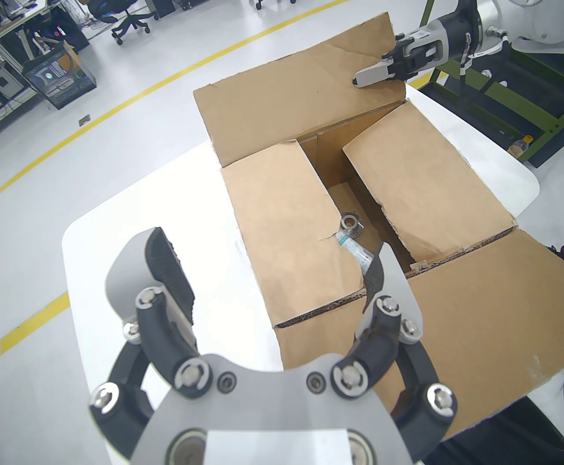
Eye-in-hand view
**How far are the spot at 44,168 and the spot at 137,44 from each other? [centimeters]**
Around 181.8 cm

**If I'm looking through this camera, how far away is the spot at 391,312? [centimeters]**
Around 8.4 cm

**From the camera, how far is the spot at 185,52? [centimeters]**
Around 200.7 cm

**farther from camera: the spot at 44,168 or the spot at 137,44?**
The spot at 137,44

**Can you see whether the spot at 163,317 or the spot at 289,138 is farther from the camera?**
The spot at 289,138

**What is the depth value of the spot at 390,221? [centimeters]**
Around 28.9 cm

